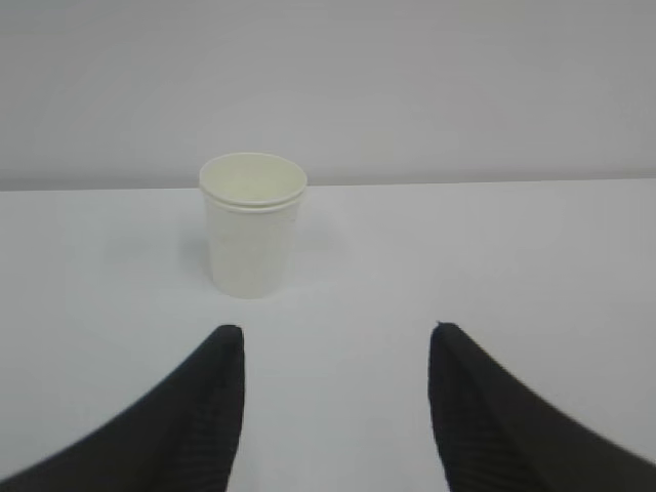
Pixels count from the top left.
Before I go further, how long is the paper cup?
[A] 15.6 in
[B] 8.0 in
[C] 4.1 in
[C]
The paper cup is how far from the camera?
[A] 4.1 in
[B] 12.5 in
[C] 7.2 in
[B]
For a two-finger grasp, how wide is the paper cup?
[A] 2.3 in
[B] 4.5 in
[A]
